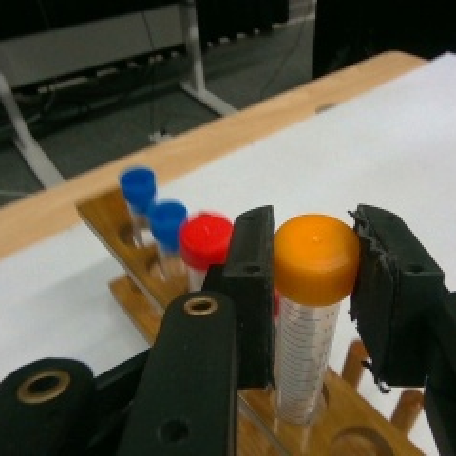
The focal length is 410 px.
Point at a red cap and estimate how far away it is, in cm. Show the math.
Pixel: (206, 232)
Edges: (197, 269), (210, 213)
Span in the image = √((210 - 197)² + (269 - 213)²) = 57 px
Physical span ≈ 2.2 cm
Distance = focal length × physical span / span in the image = 410 × 2.2 / 57 = 15.8 cm
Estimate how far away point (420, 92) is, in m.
0.538
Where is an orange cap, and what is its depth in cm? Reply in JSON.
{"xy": [316, 242], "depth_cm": 9.6}
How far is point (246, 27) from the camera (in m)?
2.378
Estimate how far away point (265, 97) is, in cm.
186.0
